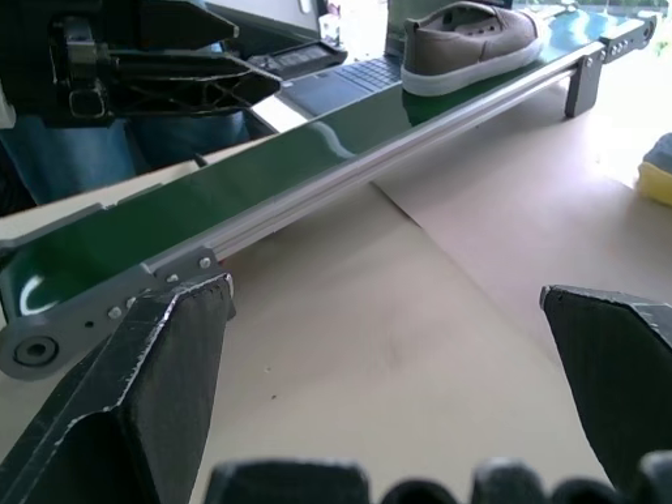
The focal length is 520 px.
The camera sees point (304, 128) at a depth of 16.6 inches.
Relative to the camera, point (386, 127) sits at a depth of 16.2 inches.
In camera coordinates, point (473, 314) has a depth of 13.7 inches.
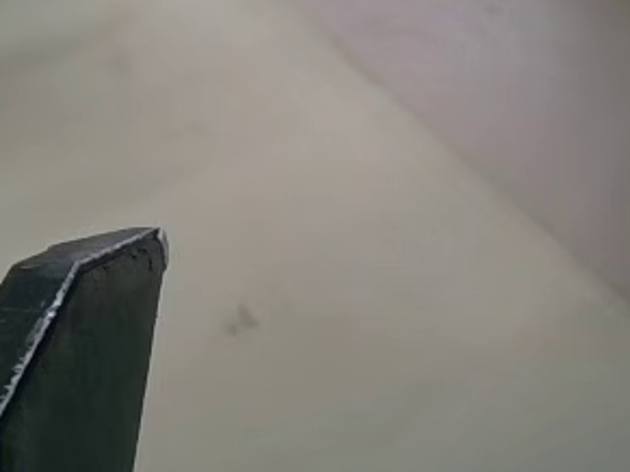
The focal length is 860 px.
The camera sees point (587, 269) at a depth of 11.5 inches.
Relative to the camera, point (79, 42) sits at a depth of 14.6 inches.
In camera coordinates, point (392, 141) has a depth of 13.2 inches.
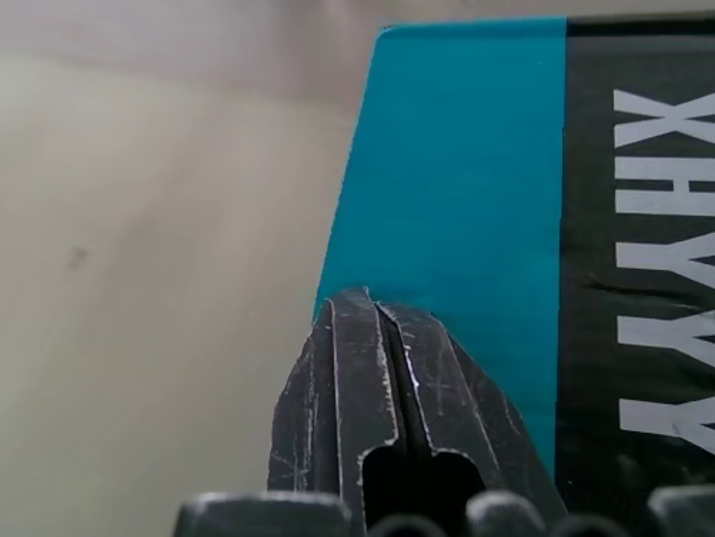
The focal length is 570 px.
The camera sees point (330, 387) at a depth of 2.6 inches.
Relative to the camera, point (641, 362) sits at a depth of 3.8 inches.
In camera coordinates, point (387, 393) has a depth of 2.6 inches.
